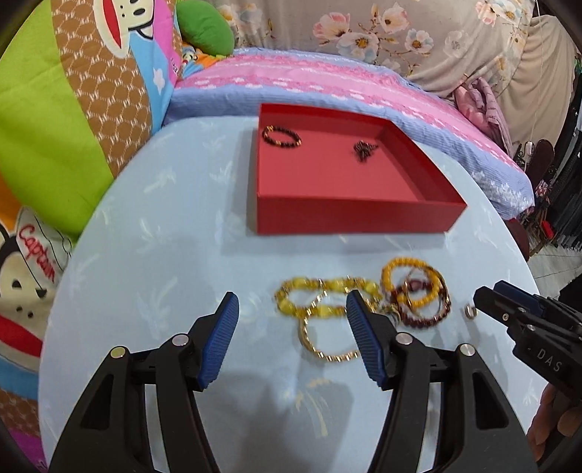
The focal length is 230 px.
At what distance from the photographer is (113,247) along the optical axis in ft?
0.600

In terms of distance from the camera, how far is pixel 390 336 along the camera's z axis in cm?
7.7

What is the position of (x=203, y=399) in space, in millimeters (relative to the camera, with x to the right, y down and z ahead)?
(-61, 113, 120)

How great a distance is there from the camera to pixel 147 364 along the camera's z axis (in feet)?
0.207

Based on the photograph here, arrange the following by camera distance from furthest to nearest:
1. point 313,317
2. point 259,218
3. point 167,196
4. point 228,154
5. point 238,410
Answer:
1. point 228,154
2. point 167,196
3. point 259,218
4. point 313,317
5. point 238,410

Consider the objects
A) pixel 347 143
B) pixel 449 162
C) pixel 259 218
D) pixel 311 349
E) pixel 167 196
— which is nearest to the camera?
pixel 311 349

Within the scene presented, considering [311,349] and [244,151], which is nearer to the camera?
[311,349]

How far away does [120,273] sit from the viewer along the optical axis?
168 millimetres

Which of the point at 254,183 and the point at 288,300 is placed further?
the point at 254,183

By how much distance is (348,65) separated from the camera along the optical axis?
0.845 meters

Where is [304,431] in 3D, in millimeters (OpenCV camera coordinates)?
(9, 134, 114)

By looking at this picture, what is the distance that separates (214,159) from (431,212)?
0.281 m

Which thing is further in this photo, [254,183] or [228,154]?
[228,154]

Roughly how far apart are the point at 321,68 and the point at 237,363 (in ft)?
3.110

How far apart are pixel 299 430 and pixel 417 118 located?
2.169ft

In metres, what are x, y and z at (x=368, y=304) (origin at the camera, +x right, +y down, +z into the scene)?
(0.066, 0.058, 0.182)

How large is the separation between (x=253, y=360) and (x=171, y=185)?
220 millimetres

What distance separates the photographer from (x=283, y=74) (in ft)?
1.767

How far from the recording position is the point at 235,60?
66.6 cm

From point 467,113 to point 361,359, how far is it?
1338 mm

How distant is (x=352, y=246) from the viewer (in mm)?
221

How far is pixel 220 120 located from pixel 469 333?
499 mm

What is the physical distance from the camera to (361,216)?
0.206 metres
